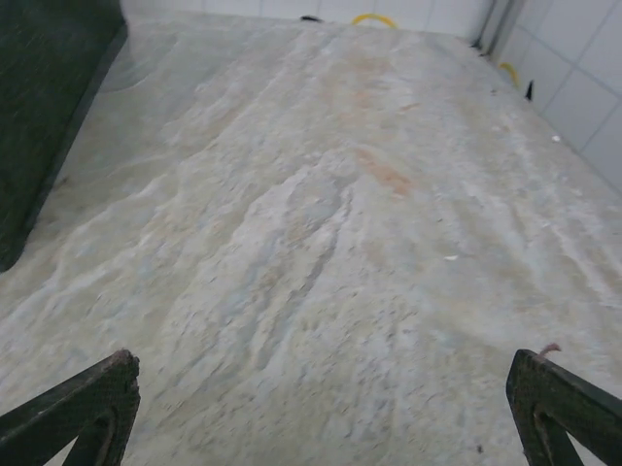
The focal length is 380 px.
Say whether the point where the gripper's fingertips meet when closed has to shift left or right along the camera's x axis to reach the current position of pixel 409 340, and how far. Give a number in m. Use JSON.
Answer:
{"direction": "right", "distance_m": 0.042}

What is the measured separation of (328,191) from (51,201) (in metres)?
0.160

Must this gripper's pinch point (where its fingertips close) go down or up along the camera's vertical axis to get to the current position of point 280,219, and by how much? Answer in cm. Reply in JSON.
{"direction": "up", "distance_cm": 4.3}

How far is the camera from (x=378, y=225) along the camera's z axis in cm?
22.9

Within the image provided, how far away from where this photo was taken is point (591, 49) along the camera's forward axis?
1.285 ft

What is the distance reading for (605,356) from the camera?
0.607ft

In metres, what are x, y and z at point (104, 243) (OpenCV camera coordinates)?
(-0.109, 0.005, 0.195)

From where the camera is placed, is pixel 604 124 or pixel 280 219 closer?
pixel 280 219

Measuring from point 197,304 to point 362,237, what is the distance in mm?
98

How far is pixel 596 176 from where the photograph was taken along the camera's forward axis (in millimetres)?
299

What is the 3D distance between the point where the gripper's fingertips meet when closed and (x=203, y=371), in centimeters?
8.1

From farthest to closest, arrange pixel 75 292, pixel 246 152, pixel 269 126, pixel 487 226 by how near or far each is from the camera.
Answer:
pixel 269 126 → pixel 246 152 → pixel 487 226 → pixel 75 292

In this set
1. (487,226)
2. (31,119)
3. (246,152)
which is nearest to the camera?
(31,119)

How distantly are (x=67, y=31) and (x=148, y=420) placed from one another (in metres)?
0.249

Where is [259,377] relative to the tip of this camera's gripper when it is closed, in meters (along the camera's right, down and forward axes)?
(-0.025, 0.025, 0.063)

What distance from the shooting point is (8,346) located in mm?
153

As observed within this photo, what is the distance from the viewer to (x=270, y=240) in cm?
21.1

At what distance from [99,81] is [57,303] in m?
0.208

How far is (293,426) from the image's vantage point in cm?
14.6

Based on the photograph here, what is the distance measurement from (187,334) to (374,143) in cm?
19.7

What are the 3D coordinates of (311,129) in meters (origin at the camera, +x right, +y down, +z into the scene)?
(-0.002, -0.080, 0.293)

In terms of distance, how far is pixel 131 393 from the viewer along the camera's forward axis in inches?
3.63

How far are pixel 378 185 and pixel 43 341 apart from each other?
0.200 m

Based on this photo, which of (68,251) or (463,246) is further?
(463,246)

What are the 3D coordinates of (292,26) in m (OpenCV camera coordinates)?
(-0.026, -0.242, 0.441)

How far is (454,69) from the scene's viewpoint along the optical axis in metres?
0.413
